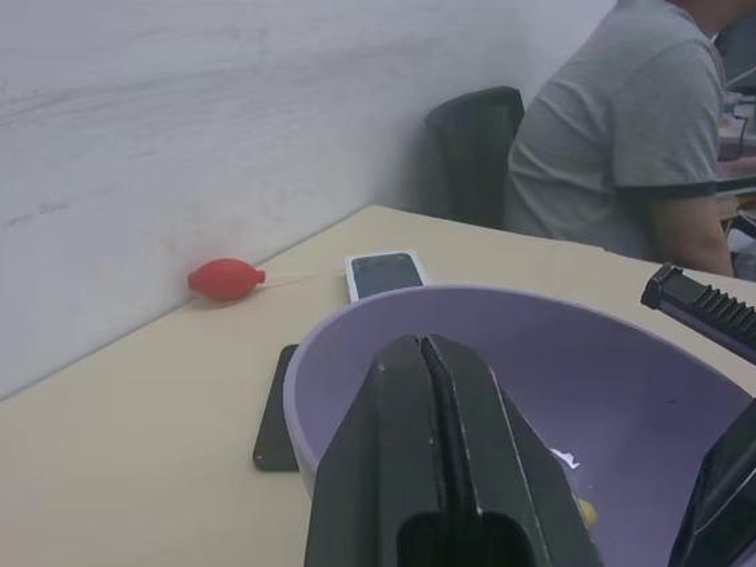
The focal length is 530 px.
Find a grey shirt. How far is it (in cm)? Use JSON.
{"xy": [612, 134], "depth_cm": 80.9}
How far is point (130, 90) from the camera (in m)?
0.501
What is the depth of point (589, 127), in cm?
82.5
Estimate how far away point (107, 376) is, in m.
0.508
